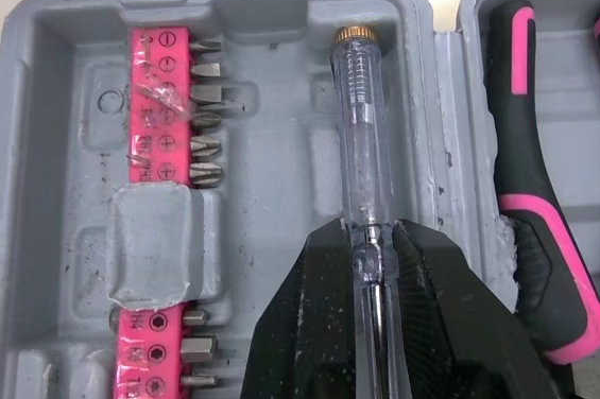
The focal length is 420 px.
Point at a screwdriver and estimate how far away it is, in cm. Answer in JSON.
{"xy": [565, 318], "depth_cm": 9.9}
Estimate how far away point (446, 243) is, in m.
0.08
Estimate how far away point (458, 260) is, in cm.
7.6
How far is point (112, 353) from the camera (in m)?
0.11
